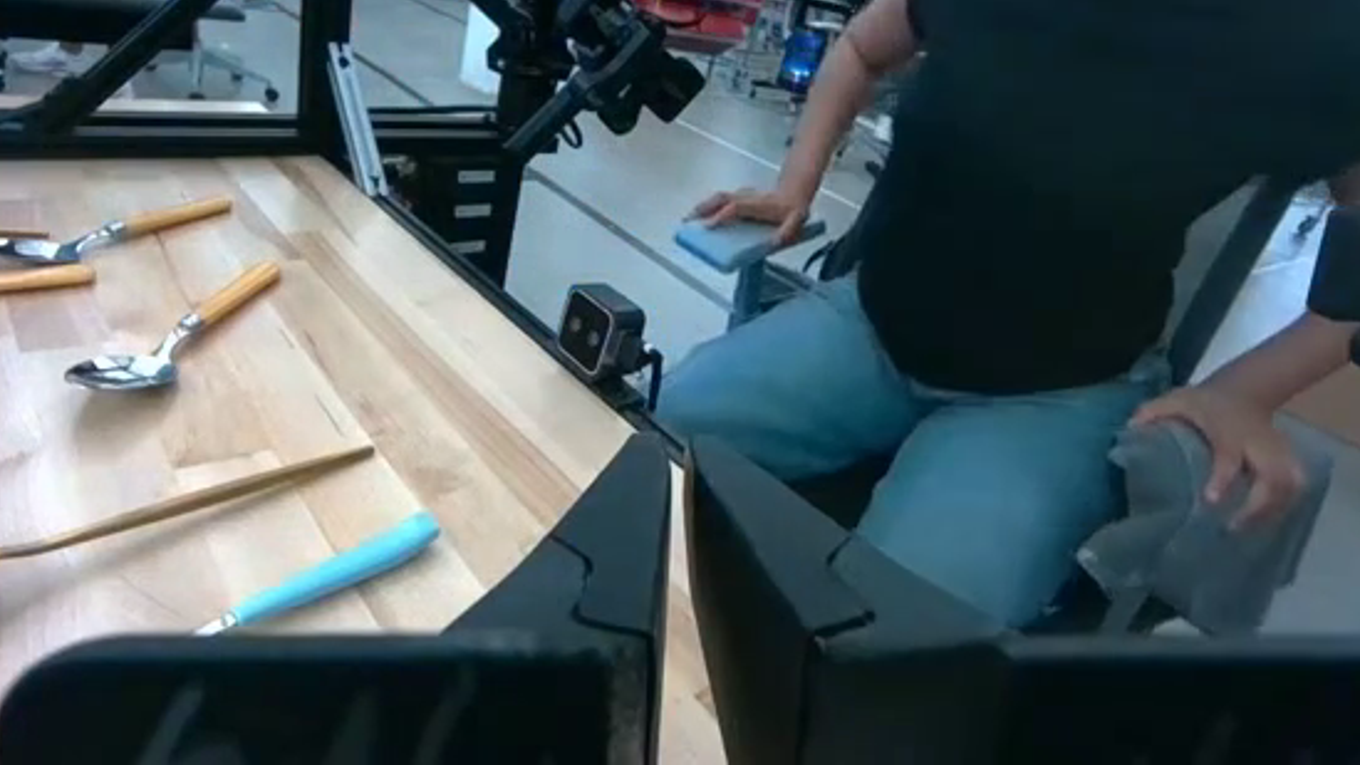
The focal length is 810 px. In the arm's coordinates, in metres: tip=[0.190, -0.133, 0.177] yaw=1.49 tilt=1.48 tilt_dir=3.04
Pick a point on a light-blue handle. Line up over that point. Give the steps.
Light-blue handle: pixel (395, 543)
Spot straight below the gripper: below the image
Offset right in the image ≈ -0.064 m
Offset up in the image ≈ 0.172 m
Image right, in the arm's axes = (cos(yaw), sin(yaw)) = (cos(1.49), sin(1.49)) = (0.081, 0.997)
Image up, in the arm's axes = (-sin(yaw), cos(yaw)) = (-0.997, 0.081)
Move = offset right × image right + offset up × image up = -0.064 × (0.081, 0.997) + 0.172 × (-0.997, 0.081) = (-0.177, -0.050) m
New position = tip + move = (0.190, -0.133) + (-0.177, -0.050) = (0.013, -0.183) m
Distance to move = √((-0.177)² + (-0.050)²) = 0.184 m
Lined up before moving (within 0.02 m)? 0.184 ≥ 0.02, so no
